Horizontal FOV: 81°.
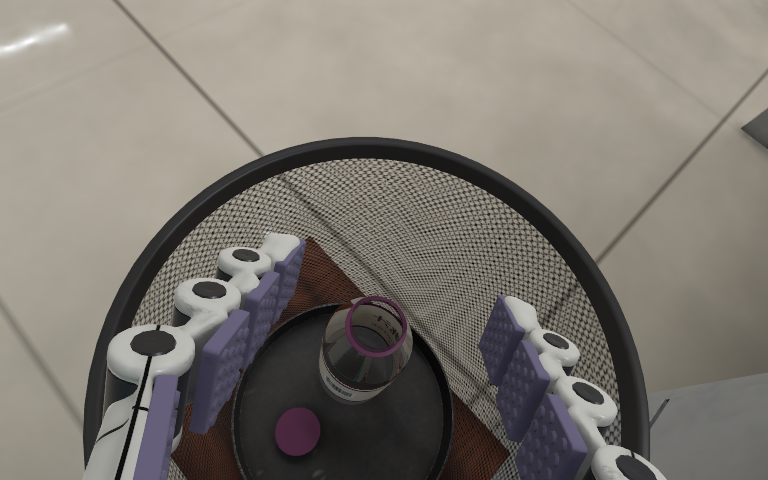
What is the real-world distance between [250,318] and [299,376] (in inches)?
15.13

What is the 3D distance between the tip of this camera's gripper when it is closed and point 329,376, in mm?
251

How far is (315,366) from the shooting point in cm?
48.1

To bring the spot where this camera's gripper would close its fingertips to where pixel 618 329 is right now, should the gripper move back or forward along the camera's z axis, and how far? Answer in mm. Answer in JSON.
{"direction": "forward", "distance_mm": 90}

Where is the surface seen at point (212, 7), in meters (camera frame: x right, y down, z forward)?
(-0.488, -0.662, 1.288)

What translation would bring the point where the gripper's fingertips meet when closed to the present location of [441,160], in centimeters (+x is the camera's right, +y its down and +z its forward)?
(3.1, -7.2, 12.2)

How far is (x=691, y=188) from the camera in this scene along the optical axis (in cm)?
127.7

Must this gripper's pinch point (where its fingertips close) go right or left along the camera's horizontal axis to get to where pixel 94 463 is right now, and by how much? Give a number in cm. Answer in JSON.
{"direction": "left", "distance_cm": 4.7}

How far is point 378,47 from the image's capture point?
1322 millimetres

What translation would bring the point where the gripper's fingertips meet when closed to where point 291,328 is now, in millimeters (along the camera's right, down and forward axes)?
(-104, 72, 347)

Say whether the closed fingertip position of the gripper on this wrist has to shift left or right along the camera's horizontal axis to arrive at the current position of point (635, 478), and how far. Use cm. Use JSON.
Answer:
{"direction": "right", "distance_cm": 4.5}

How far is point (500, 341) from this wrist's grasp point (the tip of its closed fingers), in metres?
0.036

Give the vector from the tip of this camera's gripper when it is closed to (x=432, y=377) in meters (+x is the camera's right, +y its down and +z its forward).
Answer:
(0.050, 0.126, 0.348)

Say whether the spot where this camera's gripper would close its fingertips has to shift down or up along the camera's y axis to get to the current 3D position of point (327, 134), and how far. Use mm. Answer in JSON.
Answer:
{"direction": "up", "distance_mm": 296}

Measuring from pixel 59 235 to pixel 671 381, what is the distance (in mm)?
1369

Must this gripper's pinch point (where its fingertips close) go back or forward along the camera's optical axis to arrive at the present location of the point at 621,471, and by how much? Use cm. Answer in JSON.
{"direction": "back", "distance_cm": 5.9}

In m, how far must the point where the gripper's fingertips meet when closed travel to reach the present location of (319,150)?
0.139

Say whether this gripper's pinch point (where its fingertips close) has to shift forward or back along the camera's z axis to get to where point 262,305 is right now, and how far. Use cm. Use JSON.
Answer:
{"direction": "back", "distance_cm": 3.2}

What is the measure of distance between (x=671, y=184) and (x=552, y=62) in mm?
507

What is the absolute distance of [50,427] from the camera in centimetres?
80.2
